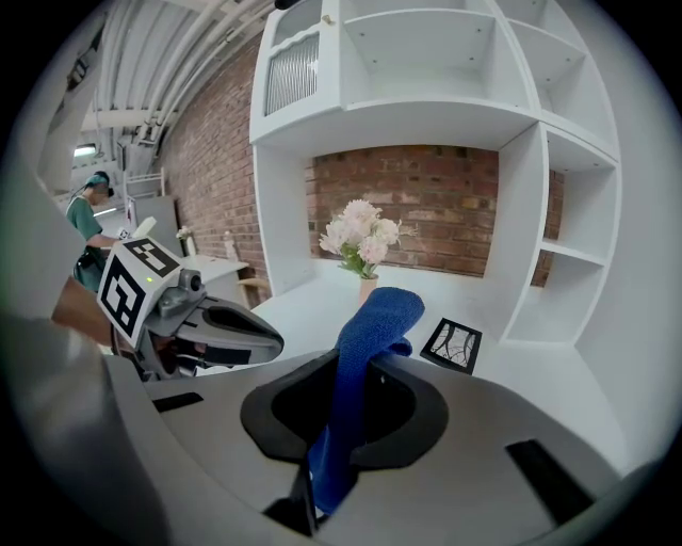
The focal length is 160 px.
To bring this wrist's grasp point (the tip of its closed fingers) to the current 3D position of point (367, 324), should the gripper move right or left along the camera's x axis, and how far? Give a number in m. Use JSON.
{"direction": "right", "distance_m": 0.019}

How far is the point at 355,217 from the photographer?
27.0 centimetres

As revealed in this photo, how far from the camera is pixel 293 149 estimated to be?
0.457 meters

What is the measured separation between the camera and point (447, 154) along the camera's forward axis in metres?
0.433

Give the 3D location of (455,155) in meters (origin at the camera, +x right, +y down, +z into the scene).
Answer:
(0.372, -0.406, 0.423)

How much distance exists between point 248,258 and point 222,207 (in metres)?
0.464

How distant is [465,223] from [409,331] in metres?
0.438

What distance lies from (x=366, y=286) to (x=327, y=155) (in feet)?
1.921

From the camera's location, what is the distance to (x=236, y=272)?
2.967ft

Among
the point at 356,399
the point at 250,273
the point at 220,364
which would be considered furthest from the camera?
the point at 250,273

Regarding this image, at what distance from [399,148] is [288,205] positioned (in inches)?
17.92

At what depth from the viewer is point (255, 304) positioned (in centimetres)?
98.7

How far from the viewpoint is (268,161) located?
0.414 meters

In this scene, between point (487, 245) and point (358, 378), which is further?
point (487, 245)

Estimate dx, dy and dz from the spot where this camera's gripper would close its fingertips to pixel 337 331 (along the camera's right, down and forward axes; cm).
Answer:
(-2.1, 9.6, 28.5)

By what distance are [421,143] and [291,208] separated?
49.7 cm

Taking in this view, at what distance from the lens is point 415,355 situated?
30.6cm

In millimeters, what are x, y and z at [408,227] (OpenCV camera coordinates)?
(232, -171, 584)

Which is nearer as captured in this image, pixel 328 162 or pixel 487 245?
pixel 487 245

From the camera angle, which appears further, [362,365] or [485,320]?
[485,320]

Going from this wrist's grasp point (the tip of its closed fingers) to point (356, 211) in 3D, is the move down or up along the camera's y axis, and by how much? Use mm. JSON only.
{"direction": "up", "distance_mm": 160}

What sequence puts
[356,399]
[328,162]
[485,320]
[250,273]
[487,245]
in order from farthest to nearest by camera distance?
[250,273] → [328,162] → [487,245] → [485,320] → [356,399]

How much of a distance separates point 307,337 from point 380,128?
565 mm

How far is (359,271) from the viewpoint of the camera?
0.332 metres

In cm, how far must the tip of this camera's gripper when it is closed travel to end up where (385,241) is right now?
18.5

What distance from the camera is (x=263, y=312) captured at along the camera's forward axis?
46.2cm

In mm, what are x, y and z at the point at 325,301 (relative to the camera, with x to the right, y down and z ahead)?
(-75, 97, 525)
